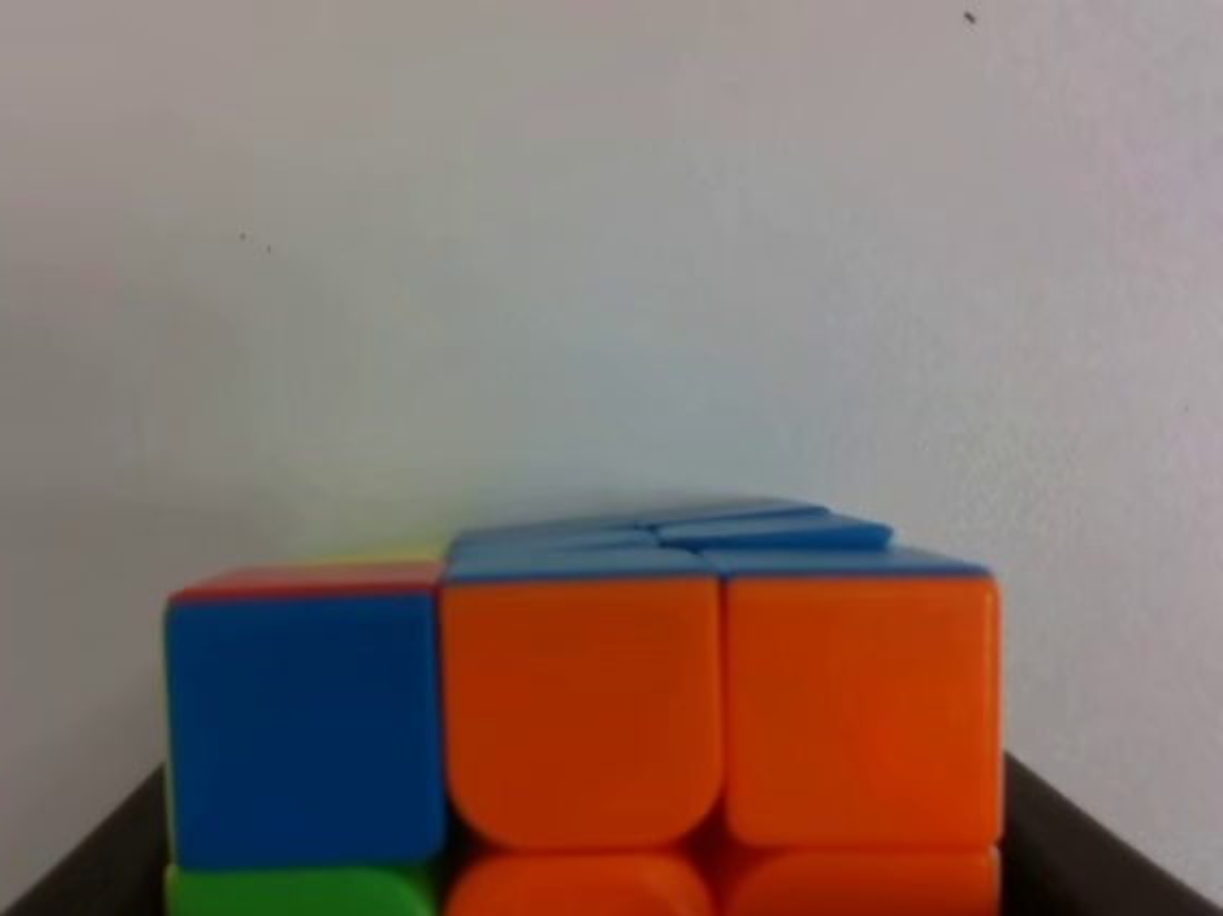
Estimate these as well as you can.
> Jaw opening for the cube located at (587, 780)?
Roughly 1.8 centimetres.
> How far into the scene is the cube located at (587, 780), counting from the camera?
Roughly 8.5 centimetres.
